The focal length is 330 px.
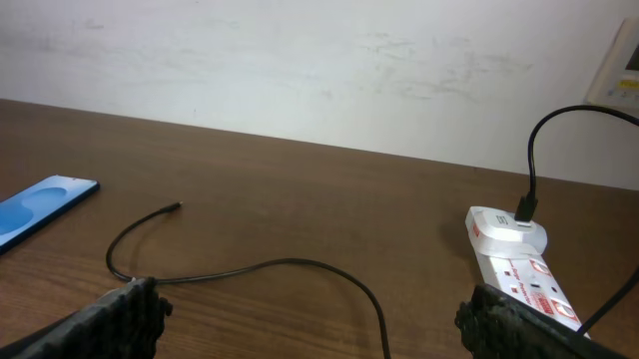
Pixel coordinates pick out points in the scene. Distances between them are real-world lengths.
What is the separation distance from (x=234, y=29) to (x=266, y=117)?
165mm

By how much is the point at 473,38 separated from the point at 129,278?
57.4 centimetres

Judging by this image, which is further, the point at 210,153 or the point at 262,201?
the point at 210,153

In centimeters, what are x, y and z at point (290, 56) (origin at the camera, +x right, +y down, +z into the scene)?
(-4.8, -21.7, 57.6)

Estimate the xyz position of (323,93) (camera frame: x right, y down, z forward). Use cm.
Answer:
(1.3, -15.7, 59.6)

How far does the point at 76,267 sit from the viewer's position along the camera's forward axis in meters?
0.318

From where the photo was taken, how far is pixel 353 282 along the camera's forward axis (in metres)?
0.330

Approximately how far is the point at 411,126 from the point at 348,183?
18.3 cm

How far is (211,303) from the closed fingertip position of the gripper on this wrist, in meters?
0.236

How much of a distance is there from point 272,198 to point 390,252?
0.179 metres

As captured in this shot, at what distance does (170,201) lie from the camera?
1.409ft

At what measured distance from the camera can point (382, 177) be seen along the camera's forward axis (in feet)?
1.778

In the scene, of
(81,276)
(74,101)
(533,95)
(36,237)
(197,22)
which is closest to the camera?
(81,276)

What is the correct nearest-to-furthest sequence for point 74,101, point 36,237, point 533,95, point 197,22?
point 36,237
point 533,95
point 197,22
point 74,101

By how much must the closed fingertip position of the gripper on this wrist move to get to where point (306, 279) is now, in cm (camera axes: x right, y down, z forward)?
(-1.1, 6.8, 23.4)

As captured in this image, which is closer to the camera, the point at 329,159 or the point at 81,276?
the point at 81,276

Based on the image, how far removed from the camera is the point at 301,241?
38.0 cm

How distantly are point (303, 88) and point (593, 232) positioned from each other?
0.500 metres

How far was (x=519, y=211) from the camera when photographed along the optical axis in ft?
1.131

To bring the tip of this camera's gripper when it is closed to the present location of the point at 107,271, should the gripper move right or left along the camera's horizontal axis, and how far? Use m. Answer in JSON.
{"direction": "left", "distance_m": 0.206}

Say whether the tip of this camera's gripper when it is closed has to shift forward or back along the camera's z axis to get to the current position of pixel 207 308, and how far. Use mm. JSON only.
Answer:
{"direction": "forward", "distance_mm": 195}

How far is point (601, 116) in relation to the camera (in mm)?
534

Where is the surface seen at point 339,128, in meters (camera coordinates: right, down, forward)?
(0.044, -0.096, 0.622)

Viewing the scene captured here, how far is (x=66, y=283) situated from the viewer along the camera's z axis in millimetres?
300

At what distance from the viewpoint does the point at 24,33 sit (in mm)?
641

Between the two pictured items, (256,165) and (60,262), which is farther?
(256,165)

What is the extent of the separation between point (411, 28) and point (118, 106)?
1.985 ft
